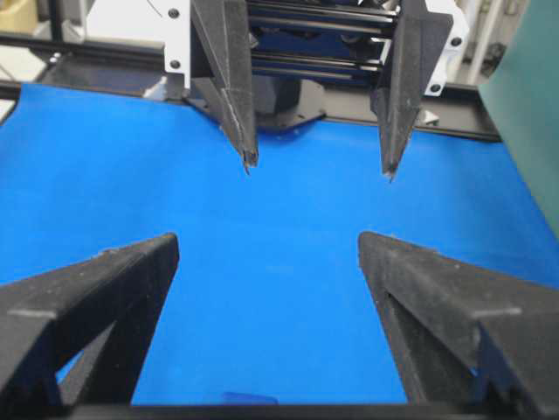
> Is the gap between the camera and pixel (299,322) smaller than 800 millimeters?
Yes
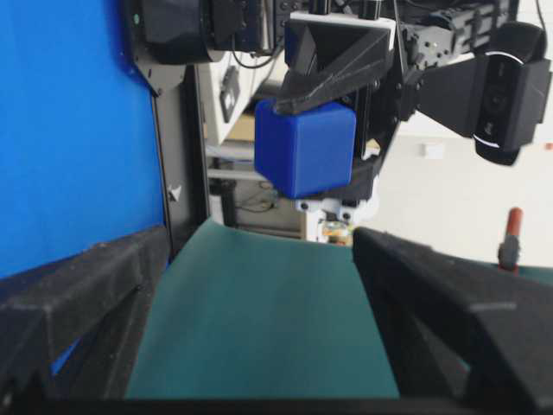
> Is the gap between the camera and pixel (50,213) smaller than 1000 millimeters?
Yes
